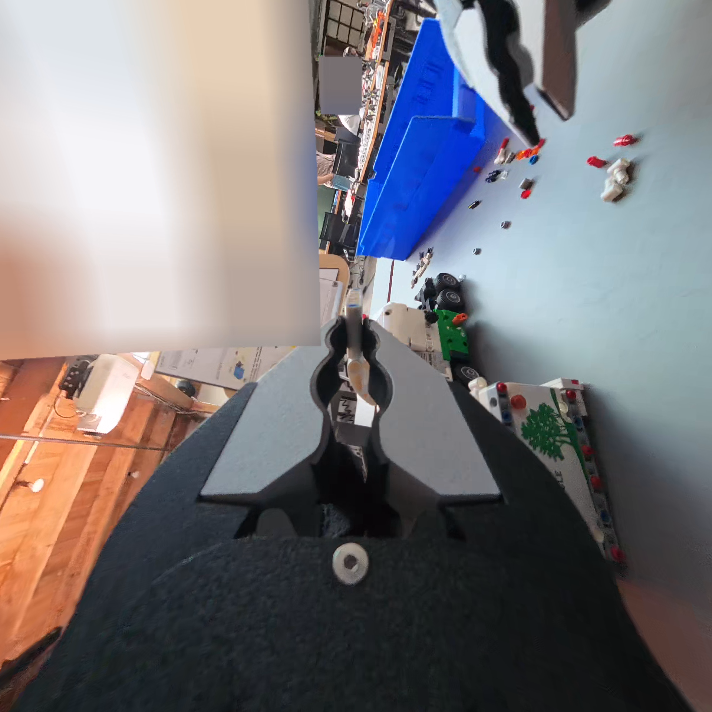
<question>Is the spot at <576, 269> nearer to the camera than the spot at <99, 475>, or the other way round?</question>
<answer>the spot at <576, 269></answer>
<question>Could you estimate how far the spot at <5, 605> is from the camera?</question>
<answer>321.6 centimeters</answer>
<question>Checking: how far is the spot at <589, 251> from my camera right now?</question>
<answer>20.3 centimeters</answer>
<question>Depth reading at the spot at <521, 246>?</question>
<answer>27.2 centimeters</answer>
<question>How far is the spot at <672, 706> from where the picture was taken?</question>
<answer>3.9 centimeters</answer>
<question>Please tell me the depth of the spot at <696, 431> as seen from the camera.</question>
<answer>13.1 centimeters</answer>
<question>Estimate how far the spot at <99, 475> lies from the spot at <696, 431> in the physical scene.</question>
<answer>633.3 centimeters</answer>
